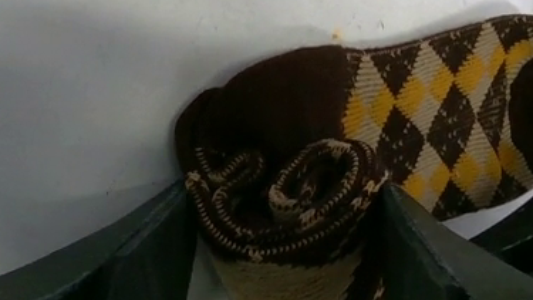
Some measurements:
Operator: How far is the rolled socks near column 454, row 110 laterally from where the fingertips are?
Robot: Roughly 6.0 cm right for the rolled socks near column 454, row 110.
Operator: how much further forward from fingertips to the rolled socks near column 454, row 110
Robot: 5.9 cm from the fingertips.
